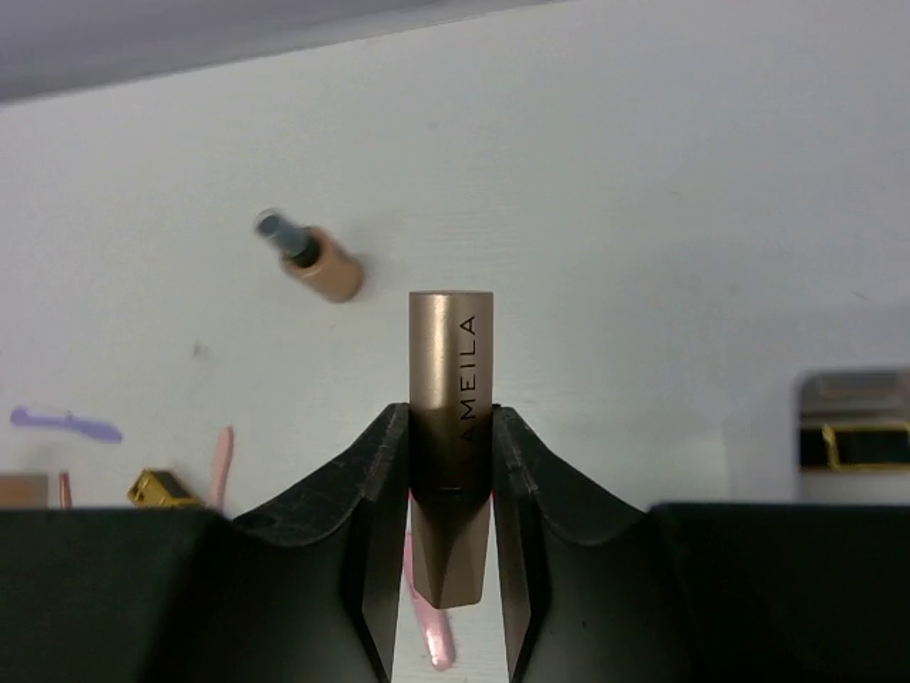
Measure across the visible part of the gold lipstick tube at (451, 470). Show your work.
Real size ≈ 8.0 cm
Opposite edges: (451, 292), (451, 606)
Apparent size = 606 - 292 = 314 px
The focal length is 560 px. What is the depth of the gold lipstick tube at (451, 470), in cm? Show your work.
Distance = focal length * real size / apparent size = 560 * 8.0 / 314 = 14.3 cm
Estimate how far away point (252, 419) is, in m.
0.392
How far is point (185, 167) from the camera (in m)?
0.461
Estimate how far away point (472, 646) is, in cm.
32.3
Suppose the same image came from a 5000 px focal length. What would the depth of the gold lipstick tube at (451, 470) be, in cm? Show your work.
Distance = focal length * real size / apparent size = 5000 * 8.0 / 314 = 127.4 cm
